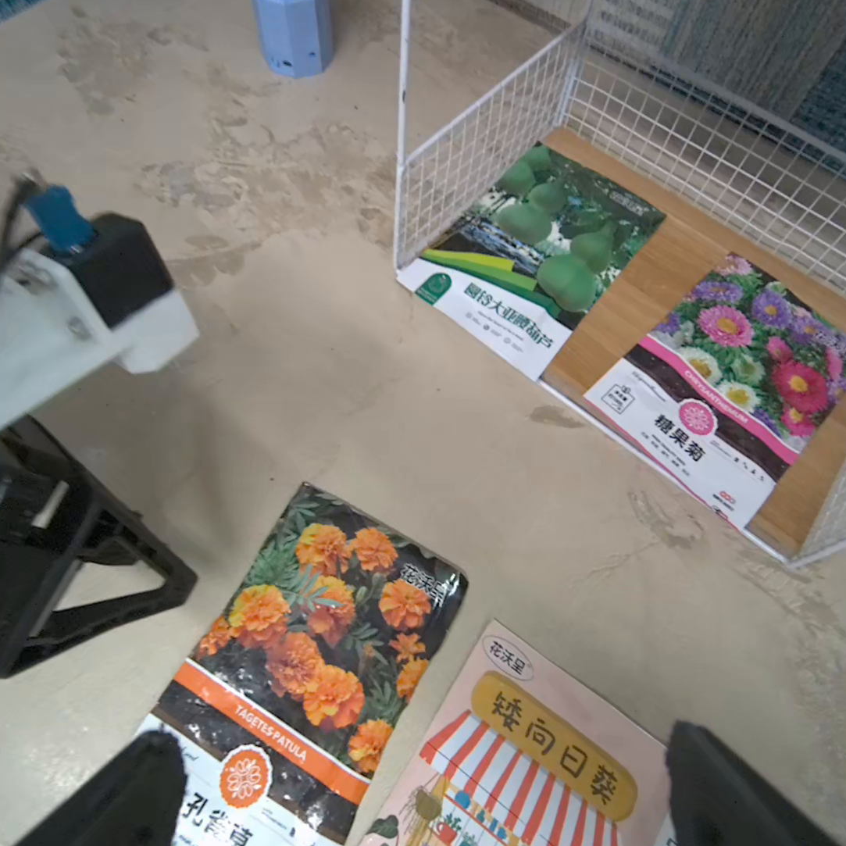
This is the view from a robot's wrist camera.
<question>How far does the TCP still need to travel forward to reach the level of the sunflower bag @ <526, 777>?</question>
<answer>About 10.5 centimetres along the axis.</answer>
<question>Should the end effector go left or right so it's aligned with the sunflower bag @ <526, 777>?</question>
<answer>For the sunflower bag @ <526, 777>, it's right.</answer>
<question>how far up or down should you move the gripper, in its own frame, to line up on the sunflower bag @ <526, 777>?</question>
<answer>You'd move 15.7 centimetres down.</answer>
